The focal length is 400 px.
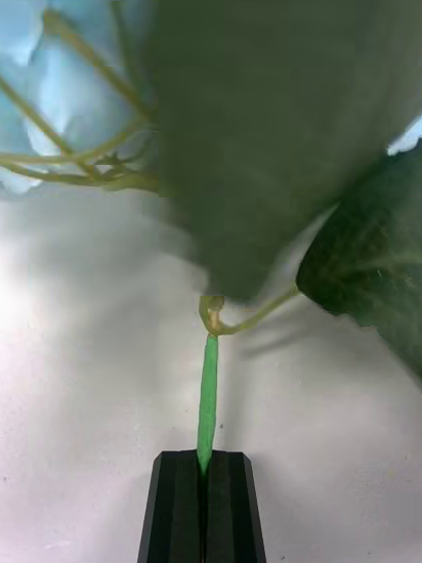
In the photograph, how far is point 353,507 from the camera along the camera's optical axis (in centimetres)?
10.7

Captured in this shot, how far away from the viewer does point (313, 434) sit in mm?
111

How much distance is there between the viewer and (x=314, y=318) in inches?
4.64

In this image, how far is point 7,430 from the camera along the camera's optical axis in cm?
10.9

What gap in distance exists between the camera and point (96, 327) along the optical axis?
0.12 m

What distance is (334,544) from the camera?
0.10 m

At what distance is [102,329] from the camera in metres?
0.12

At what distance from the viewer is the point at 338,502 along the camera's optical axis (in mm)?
108

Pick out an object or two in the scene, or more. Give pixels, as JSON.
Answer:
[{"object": "blue flower", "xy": [75, 89]}]

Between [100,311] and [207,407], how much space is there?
1.61 inches

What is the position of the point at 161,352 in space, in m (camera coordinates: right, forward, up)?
(-0.014, 0.115, -0.020)

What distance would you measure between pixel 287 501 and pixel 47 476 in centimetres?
6.3

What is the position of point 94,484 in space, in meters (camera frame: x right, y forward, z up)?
(-0.031, 0.107, -0.054)

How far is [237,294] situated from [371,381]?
0.147 feet
